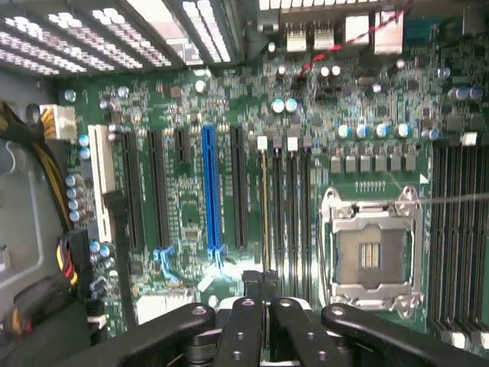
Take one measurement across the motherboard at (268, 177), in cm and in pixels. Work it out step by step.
Actual size ≈ 27.5 cm
Endpoints: (67, 180), (433, 176)
Apparent size = √((433 - 67)² + (180 - 176)²) = 366 px
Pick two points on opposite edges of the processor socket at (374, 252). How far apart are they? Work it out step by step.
Actual size ≈ 7.2 cm
Endpoints: (325, 252), (421, 252)
Apparent size = 421 - 325 = 96 px
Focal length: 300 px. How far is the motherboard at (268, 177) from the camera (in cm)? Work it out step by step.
Distance from the camera = focal length · actual size / apparent size = 300 · 27.5 / 366 = 22.5 cm
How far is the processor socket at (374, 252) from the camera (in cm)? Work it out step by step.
Distance from the camera = focal length · actual size / apparent size = 300 · 7.2 / 96 = 22.5 cm
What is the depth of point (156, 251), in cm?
22.8
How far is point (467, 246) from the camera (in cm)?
22.2
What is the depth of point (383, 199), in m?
0.22
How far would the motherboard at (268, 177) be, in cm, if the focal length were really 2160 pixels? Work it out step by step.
Distance from the camera = focal length · actual size / apparent size = 2160 · 27.5 / 366 = 162.3 cm
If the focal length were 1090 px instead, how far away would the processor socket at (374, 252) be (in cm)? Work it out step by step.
Distance from the camera = focal length · actual size / apparent size = 1090 · 7.2 / 96 = 81.8 cm
